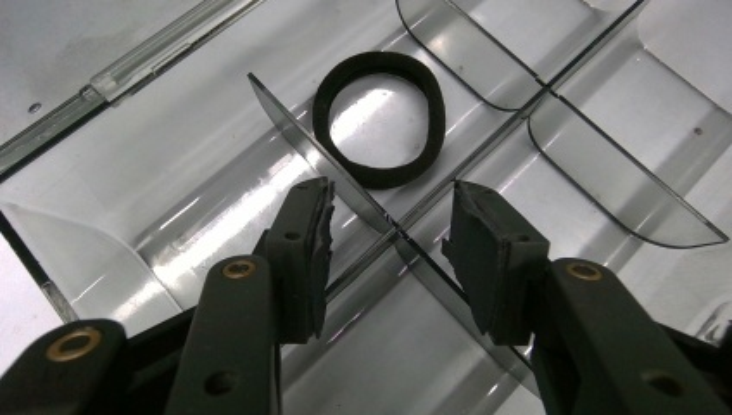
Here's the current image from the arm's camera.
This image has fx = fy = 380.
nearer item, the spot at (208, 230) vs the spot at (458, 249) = The spot at (458, 249).
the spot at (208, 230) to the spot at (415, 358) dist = 0.075 m.
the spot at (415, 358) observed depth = 0.110 m.
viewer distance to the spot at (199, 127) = 0.127 m.
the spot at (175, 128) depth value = 0.127 m.
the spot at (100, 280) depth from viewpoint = 0.114 m.
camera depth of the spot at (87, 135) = 0.126 m.
